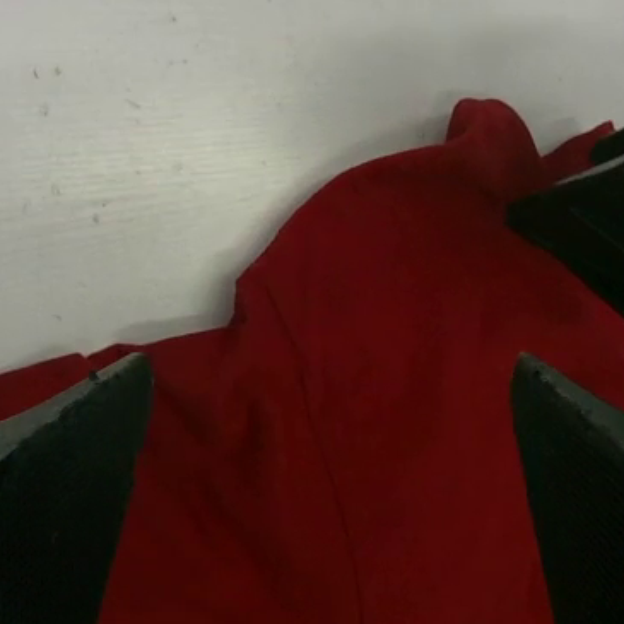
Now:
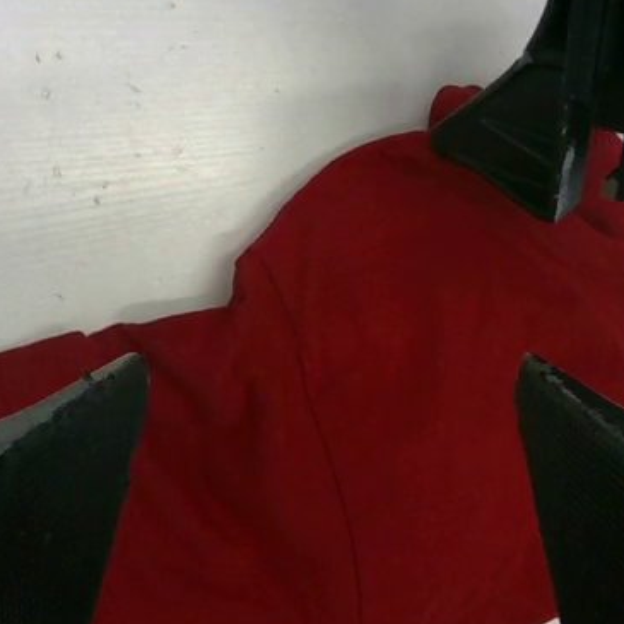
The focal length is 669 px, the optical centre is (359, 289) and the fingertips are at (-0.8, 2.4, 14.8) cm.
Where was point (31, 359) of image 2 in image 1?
[30, 381]
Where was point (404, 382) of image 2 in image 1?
[407, 402]
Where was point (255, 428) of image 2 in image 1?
[256, 449]
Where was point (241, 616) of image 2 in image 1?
out of view
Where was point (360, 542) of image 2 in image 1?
[362, 564]
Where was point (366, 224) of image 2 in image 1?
[371, 241]
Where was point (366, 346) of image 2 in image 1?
[369, 366]
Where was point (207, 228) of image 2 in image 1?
[208, 246]
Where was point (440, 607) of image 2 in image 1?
out of view
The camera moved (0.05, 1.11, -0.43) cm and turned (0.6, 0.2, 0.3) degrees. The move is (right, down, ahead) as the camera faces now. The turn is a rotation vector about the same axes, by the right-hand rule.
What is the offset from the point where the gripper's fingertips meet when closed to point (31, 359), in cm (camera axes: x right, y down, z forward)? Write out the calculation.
Same point in image 1: (30, 381)
Lens distortion: small
Corrected for the turn = (30, 381) rotated by (-0.6, -0.2, -0.3) degrees = (27, 390)
Parallax in y = 390 − 359 = 31 px
Pixels from centre = 390 − 289 = 101 px
Depth = (focal length × move down − pixels from centre × move ahead) ÷ parallax = (669 × 1.11 − 101 × (-0.43)) ÷ 31 = (742.59 − (-43.43)) ÷ 31 = 786.02 ÷ 31 = 25.4 cm
Right of the camera ≈ -12.6 cm
Down from the camera ≈ 2.7 cm
Offset = (right, down, depth) − fingertips = (-12.6, 2.7, 25.4) − (-0.8, 2.4, 14.8) = (-11.8, 0.3, 10.6) cm
Between the fingers? no
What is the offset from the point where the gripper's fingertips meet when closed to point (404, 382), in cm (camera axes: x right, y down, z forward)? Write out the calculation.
Same point in image 1: (407, 402)
Lens distortion: small
Corrected for the turn = (407, 402) rotated by (-0.6, -0.2, -0.3) degrees = (405, 409)
Parallax in y = 409 − 382 = 27 px
Pixels from centre = 409 − 289 = 120 px
Depth = (focal length × move down − pixels from centre × move ahead) ÷ parallax = (669 × 1.11 − 120 × (-0.43)) ÷ 27 = (742.59 − (-51.6)) ÷ 27 = 794.19 ÷ 27 = 29.4 cm
Right of the camera = (x − centre x) × depth ÷ focal length = (404 − 359) × 29.4 ÷ 669 = 2.0 cm
Down from the camera = (y − centre y) × depth ÷ focal length = (382 − 289) × 29.4 ÷ 669 = 4.1 cm
Offset = (right, down, depth) − fingertips = (2.0, 4.1, 29.4) − (-0.8, 2.4, 14.8) = (2.8, 1.7, 14.6) cm
Between the fingers? no
